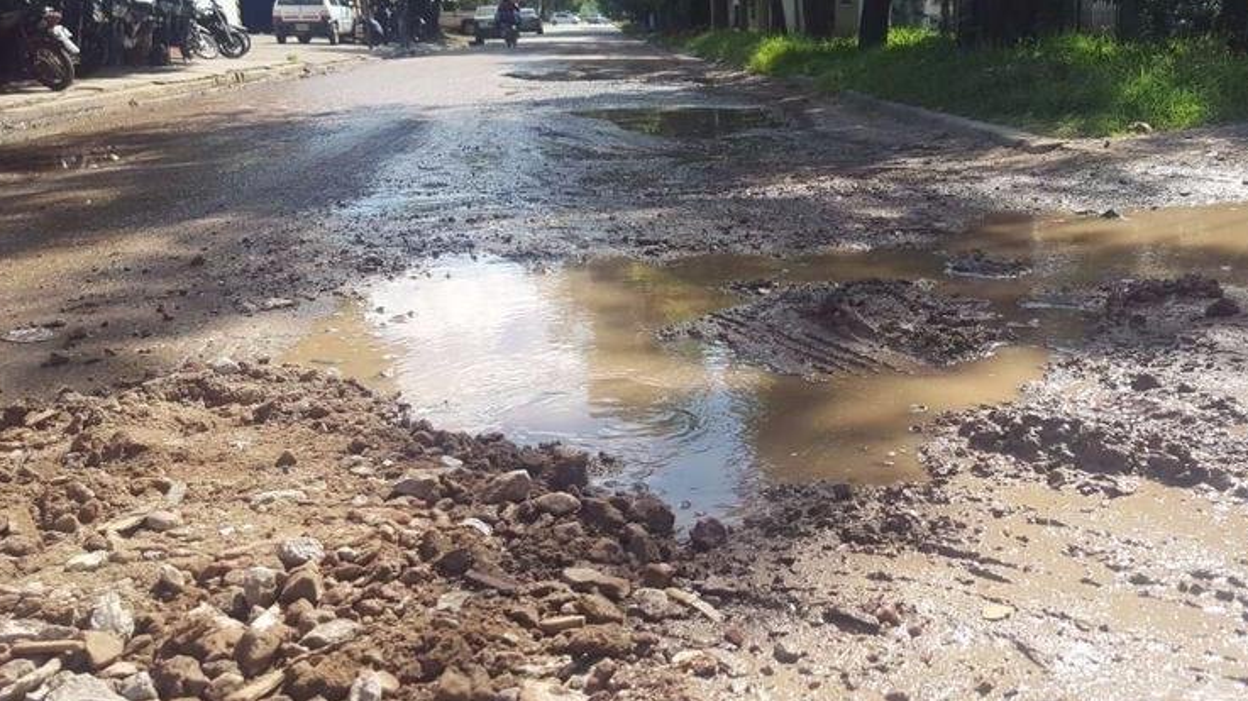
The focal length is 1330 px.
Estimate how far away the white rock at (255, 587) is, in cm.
277.9
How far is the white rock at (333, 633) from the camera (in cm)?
262.5
